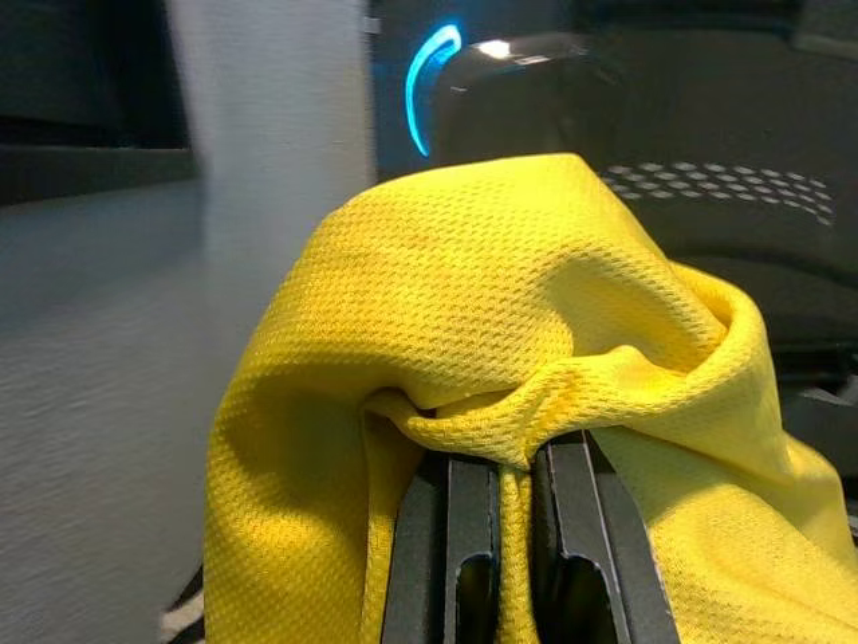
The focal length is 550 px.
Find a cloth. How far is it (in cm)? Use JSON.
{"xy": [480, 309], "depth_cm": 7.9}
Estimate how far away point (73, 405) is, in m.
0.310
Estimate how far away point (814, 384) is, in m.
0.445
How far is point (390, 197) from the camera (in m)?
0.090
